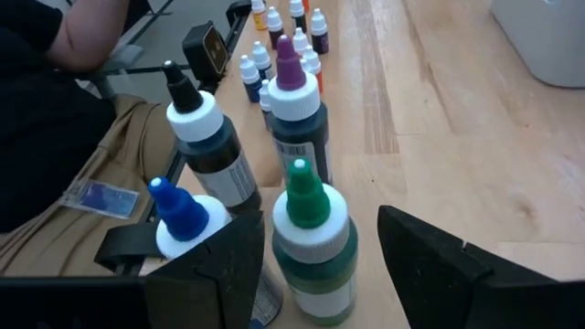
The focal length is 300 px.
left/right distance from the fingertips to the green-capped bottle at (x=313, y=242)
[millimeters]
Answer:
4 mm left.
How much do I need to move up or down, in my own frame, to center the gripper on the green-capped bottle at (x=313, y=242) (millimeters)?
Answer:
5 mm down.
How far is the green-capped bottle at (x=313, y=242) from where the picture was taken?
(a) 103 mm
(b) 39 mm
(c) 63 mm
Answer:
(a)
